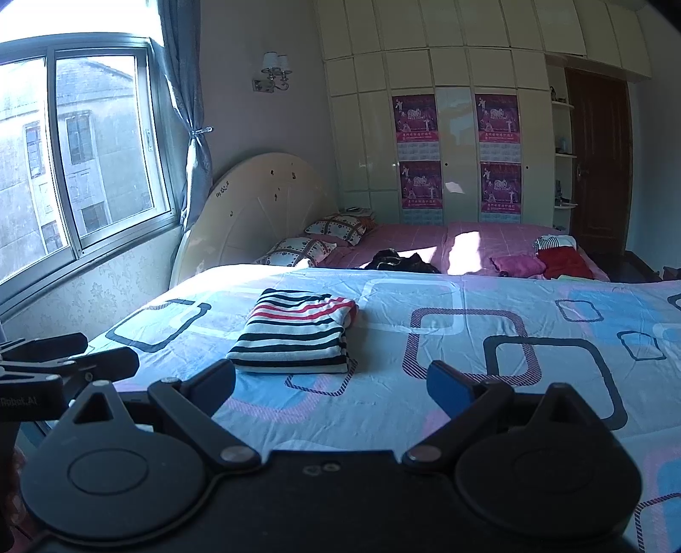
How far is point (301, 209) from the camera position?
225.0cm

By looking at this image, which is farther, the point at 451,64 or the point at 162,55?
the point at 451,64

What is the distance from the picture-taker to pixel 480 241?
1.816 m

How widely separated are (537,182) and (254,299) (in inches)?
107.44

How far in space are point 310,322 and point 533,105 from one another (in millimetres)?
2824

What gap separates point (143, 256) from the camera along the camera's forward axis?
1.192 metres

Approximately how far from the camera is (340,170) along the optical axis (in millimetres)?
2946

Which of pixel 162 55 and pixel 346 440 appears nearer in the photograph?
pixel 346 440

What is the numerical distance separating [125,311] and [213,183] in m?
0.791

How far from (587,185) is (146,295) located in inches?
153.39

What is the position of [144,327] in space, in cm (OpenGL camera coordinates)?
(-51.5, -10.3, -75.2)

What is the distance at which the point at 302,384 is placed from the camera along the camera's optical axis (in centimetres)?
52.7

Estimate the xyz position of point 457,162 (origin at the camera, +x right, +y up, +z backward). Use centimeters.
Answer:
(110.8, 114.1, -254.3)

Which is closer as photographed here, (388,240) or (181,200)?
(181,200)

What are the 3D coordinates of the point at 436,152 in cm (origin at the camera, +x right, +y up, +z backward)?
(92.2, 123.8, -256.6)

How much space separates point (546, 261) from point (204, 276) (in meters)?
1.583

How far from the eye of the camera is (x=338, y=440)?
1.350 feet

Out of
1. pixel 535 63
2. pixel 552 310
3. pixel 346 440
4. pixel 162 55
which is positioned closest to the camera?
pixel 346 440

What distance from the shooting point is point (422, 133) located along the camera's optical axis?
253.3cm

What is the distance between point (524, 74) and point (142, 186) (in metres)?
2.978

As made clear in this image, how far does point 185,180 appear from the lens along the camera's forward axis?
133.4 centimetres

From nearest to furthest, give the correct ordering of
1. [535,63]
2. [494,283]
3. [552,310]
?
[552,310], [494,283], [535,63]

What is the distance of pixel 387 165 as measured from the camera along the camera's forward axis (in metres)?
2.780
